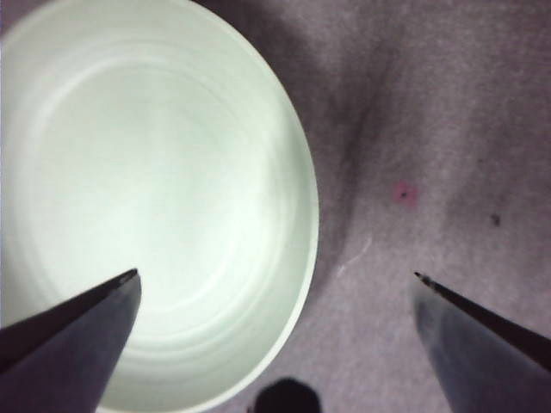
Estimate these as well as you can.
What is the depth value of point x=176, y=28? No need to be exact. About 18 cm
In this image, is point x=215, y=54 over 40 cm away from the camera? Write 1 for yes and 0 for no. 0
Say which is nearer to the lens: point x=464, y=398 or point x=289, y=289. Point x=464, y=398
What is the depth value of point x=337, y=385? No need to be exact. About 19 cm
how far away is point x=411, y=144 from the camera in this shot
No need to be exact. About 17 cm
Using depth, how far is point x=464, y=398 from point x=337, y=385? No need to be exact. About 9 cm
